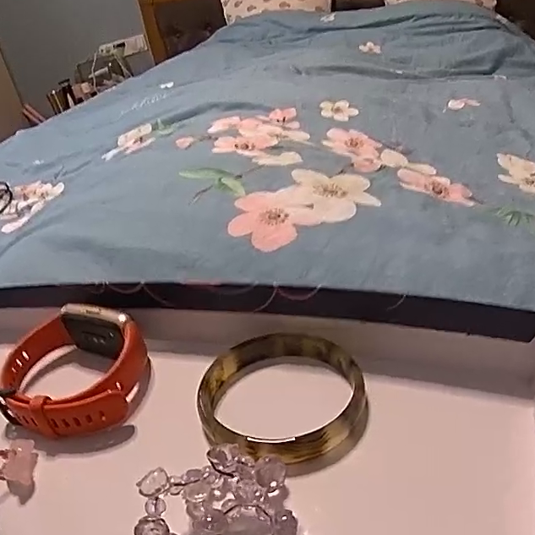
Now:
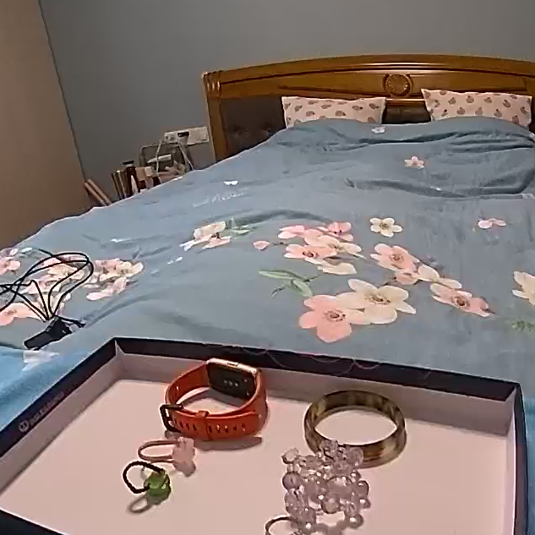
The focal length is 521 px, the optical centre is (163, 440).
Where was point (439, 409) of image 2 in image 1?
[419, 357]
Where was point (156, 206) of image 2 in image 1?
[83, 120]
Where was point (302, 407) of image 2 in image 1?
[200, 369]
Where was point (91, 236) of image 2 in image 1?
[13, 162]
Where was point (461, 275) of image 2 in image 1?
[435, 159]
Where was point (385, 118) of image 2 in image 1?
[335, 6]
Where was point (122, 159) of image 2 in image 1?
[57, 79]
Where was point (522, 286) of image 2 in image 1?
[509, 171]
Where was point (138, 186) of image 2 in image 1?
[74, 103]
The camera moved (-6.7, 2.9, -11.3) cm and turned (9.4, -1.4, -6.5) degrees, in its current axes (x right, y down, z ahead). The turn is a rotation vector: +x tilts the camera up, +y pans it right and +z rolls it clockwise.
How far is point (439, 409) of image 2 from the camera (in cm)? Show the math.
Same point in image 1: (419, 357)
Lens distortion: too large to triangulate
Depth by eye ≈ 28.8 cm
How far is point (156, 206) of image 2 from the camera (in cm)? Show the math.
Same point in image 1: (83, 120)
Lens distortion: too large to triangulate
Depth by eye ≈ 130.0 cm
